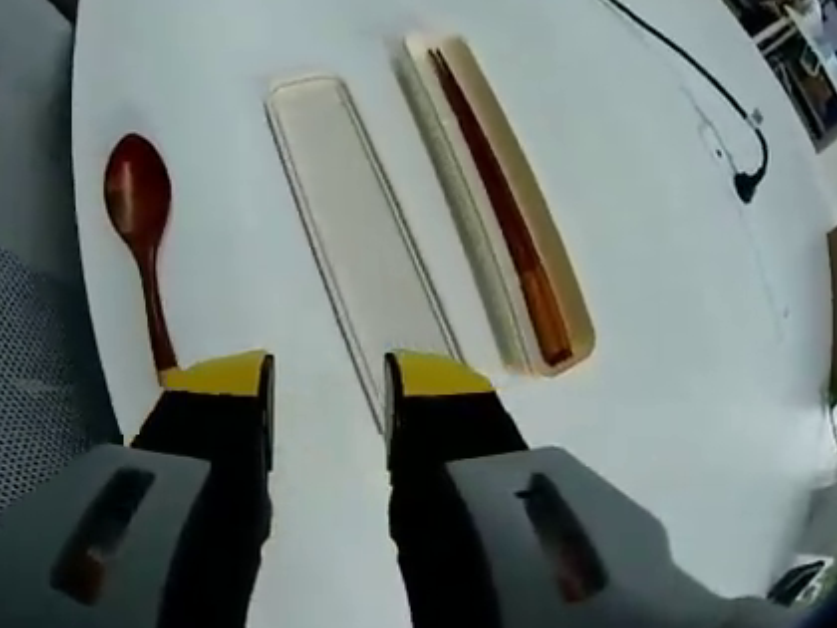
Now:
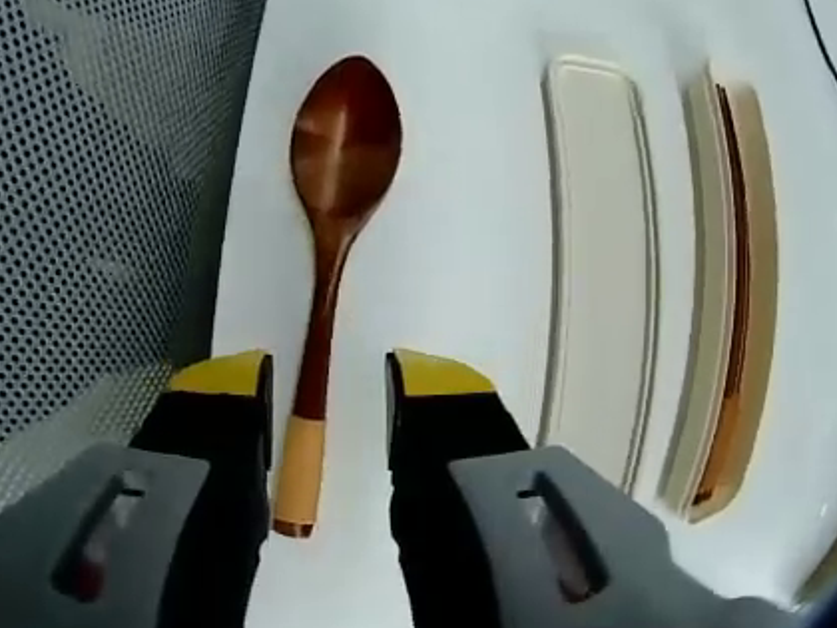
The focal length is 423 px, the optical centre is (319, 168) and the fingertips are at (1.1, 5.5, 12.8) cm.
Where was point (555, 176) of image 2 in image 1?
[286, 171]
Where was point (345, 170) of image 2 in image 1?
[137, 209]
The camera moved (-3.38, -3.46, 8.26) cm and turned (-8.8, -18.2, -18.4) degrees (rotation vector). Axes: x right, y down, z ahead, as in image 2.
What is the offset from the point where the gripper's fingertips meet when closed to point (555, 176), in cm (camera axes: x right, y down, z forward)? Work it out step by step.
Same point in image 1: (286, 171)
Lens distortion: too large to triangulate
Depth by eye ≈ 15.7 cm
Right of the camera ≈ 9.8 cm
Down from the camera ≈ 0.3 cm
Offset = (right, down, depth) − fingertips = (9.8, 0.3, 15.7) − (1.1, 5.5, 12.8) = (8.7, -5.2, 2.9) cm
Is that point where the fingertips would close? no
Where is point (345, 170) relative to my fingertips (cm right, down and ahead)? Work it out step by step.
Same point in image 1: (137, 209)
Lens distortion: small
With the camera's turn undone = (137, 209) rotated by (8.8, 18.2, 18.4) degrees = (286, 109)
Shift in y = 109 − 170 = -61 px
Pixels from centre = 109 − 168 = -59 px
Depth = (focal length × move down − pixels from centre × move ahead) / shift = (423 × (-3.46) − (-59) × 8.26) / (-61) = (-1463.58 − (-487.34)) / (-61) = -976.24 / (-61) = 16.0 cm
Right of the camera = (x − centre x) × depth / focal length = (345 − 319) × 16.0 / 423 = 1.0 cm
Down from the camera = (y − centre y) × depth / focal length = (170 − 168) × 16.0 / 423 = 0.1 cm
Offset = (right, down, depth) − fingertips = (1.0, 0.1, 16.0) − (1.1, 5.5, 12.8) = (-0.1, -5.4, 3.2) cm
Is that point where the fingertips would close? no
